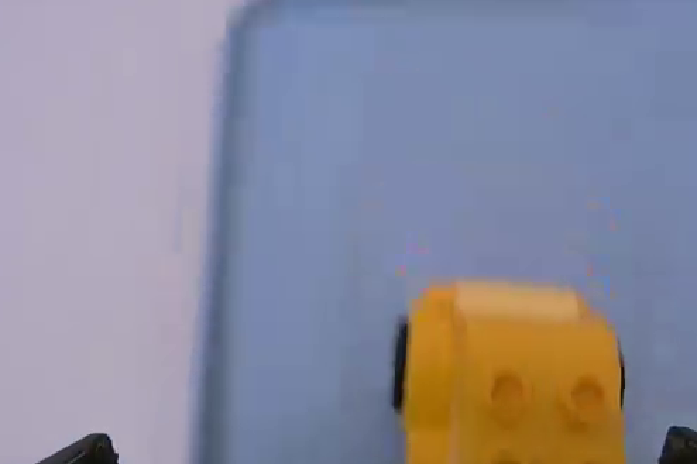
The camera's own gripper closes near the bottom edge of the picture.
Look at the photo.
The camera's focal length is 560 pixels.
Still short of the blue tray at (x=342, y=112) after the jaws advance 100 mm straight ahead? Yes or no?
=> yes
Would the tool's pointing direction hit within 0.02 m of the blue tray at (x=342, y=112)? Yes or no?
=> no
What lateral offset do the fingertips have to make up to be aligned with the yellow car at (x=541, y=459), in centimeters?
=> right 3 cm
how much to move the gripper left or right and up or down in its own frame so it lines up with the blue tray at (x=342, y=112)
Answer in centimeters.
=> left 2 cm; up 3 cm
